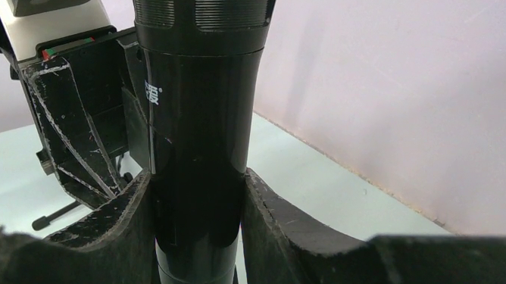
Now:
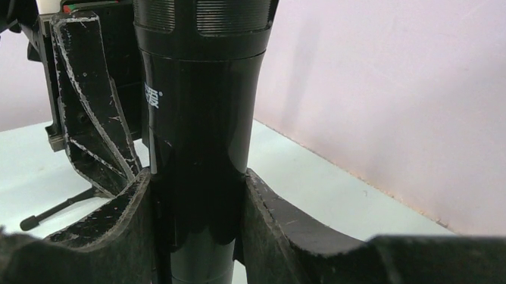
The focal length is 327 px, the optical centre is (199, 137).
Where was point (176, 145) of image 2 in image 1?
moved
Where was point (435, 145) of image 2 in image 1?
[435, 147]
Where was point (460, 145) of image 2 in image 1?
[460, 147]
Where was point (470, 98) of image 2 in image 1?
[470, 102]
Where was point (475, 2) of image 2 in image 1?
[479, 6]
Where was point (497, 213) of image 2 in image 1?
[494, 215]
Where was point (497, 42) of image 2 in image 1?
[499, 47]
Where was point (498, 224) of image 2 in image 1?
[494, 225]
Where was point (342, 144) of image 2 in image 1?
[343, 142]
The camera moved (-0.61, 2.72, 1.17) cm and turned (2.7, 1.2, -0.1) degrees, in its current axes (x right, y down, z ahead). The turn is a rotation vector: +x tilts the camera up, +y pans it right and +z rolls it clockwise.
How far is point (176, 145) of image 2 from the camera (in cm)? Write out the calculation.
Match in image 1: it moved, so can't triangulate
Depth by eye ≈ 10.2 cm
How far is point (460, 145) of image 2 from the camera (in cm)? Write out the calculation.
Match in image 1: (460, 147)
Lens distortion: small
Without the rotation = (460, 147) rotated by (-2.7, -1.2, 0.1) degrees = (450, 163)
Shift in y = 163 - 145 = 18 px
Pixels from centre = 163 - 137 = 26 px
Depth = (focal length * move down - pixels from centre * move ahead) / shift = (327 * 2.72 - 26 * 1.17) / 18 = (889.44 - 30.42) / 18 = 859.02 / 18 = 47.7 cm
